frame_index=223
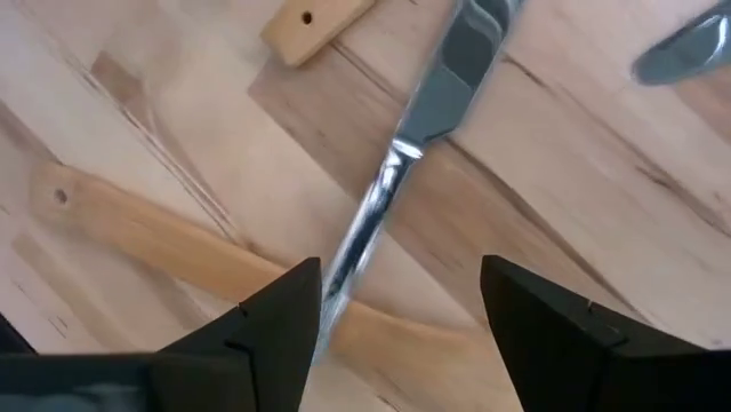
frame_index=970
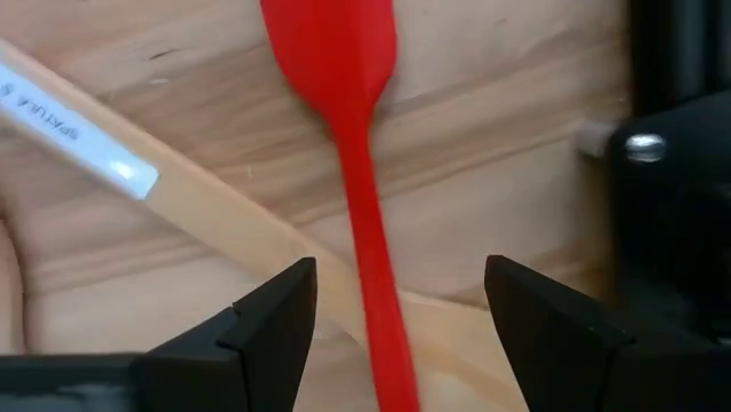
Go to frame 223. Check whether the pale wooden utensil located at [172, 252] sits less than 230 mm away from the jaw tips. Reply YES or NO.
YES
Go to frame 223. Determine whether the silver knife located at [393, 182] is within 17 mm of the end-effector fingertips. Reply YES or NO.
NO
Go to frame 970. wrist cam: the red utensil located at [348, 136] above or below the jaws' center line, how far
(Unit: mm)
35 mm up
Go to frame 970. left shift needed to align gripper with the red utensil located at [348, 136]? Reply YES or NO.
YES
